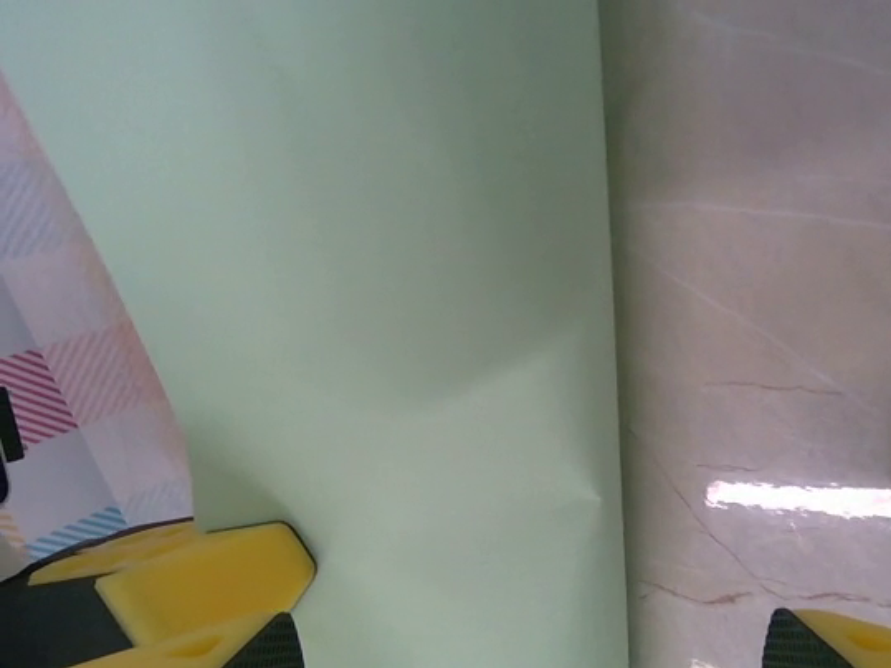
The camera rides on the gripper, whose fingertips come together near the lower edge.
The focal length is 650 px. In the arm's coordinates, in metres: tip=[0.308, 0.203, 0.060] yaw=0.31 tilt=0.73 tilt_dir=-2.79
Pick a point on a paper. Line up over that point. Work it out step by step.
Paper: pixel (382, 331)
Spot straight below the gripper: (705, 485)
Offset right in the image ≈ -0.050 m
Offset up in the image ≈ 0.030 m
Image right, in the arm's axes = (cos(yaw), sin(yaw)) = (cos(0.31), sin(0.31)) = (0.952, 0.305)
Image up, in the arm's axes = (-sin(yaw), cos(yaw)) = (-0.305, 0.952)
Move = offset right * image right + offset up * image up = -0.050 * (0.952, 0.305) + 0.030 * (-0.305, 0.952) = (-0.057, 0.013) m
Target = tip + move = (0.308, 0.203) + (-0.057, 0.013) = (0.251, 0.216) m
Distance to move = sqrt((-0.057)^2 + 0.013^2) = 0.058 m
Lined up before moving (within 0.02 m)? 0.058 >= 0.02, so no
